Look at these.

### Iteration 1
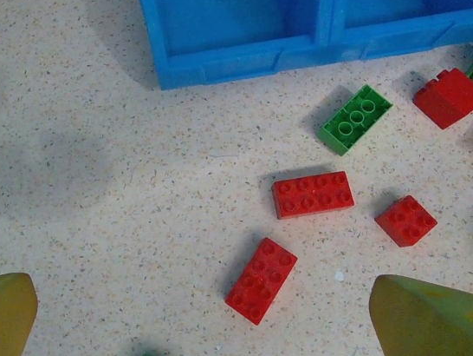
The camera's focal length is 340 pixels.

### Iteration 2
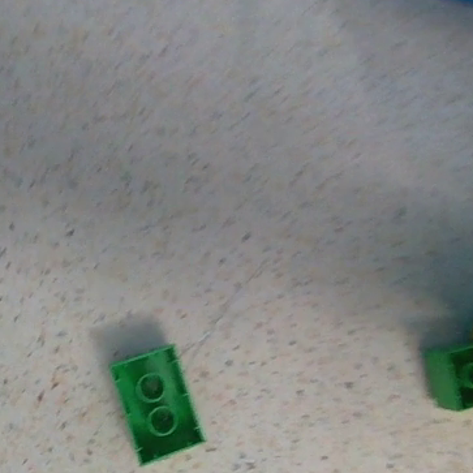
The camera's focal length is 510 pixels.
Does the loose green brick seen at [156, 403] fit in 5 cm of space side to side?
Yes.
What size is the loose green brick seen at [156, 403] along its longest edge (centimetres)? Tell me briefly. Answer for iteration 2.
Around 4.8 cm long.
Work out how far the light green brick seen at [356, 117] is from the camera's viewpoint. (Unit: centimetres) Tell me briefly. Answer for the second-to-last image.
31.4 cm.
